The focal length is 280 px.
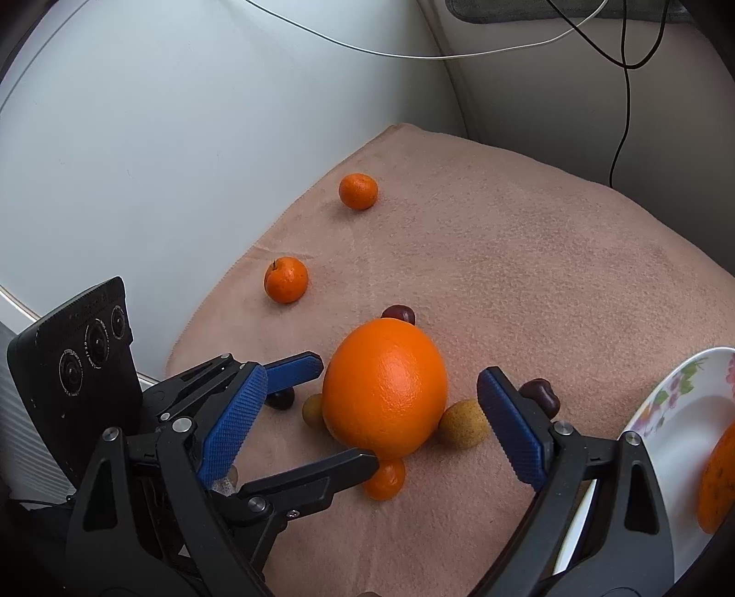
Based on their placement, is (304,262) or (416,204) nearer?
(416,204)

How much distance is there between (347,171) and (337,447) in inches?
11.20

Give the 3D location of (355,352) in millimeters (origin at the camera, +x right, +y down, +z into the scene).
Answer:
(-6, 29, 132)

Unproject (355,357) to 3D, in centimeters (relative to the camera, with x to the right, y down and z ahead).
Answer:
(-0.6, 3.1, 12.9)

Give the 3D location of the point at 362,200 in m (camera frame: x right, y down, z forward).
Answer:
(-0.006, -0.084, 0.255)

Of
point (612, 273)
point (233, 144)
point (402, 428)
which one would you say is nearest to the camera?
point (402, 428)

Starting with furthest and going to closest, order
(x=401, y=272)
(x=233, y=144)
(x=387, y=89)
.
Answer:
(x=387, y=89)
(x=233, y=144)
(x=401, y=272)

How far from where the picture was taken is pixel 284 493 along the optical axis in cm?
7.9

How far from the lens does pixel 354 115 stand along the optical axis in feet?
0.974

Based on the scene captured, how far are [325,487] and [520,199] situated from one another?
8.90 inches

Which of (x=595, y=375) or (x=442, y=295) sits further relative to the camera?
(x=442, y=295)

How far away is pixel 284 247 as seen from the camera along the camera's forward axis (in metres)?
0.290

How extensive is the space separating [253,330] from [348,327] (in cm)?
10.2

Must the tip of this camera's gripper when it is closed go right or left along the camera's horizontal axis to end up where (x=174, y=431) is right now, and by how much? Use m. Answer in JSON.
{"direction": "left", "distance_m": 0.059}

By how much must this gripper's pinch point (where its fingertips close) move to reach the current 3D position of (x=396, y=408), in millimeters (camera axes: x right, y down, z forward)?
(11, 14, -16)

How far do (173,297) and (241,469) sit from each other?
8.07 inches

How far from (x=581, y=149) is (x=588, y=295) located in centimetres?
25.0

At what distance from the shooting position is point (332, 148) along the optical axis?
30.6cm

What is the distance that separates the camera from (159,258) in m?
0.240

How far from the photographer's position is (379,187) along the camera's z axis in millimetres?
274

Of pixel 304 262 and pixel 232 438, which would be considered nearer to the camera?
pixel 232 438

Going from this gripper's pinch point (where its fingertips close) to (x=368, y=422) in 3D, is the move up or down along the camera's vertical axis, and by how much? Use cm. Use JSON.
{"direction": "down", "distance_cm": 2.1}

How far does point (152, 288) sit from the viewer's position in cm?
24.8

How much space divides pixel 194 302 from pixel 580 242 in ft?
1.258

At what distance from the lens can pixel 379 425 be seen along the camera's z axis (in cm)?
11.2

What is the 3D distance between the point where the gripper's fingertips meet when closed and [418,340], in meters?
0.027

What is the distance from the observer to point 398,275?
8.29 inches
